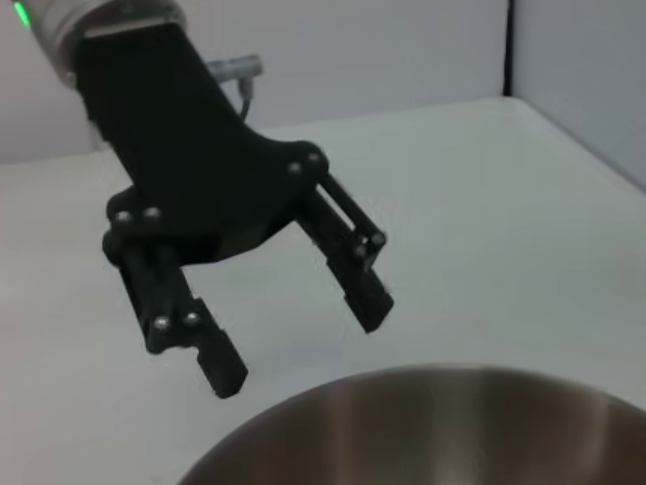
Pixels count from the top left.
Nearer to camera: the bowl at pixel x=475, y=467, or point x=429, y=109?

bowl at pixel x=475, y=467

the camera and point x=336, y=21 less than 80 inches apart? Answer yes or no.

Yes

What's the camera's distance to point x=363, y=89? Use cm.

90

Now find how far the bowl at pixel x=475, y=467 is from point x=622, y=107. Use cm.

43

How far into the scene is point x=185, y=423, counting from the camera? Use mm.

513

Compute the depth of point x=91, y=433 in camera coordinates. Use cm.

51

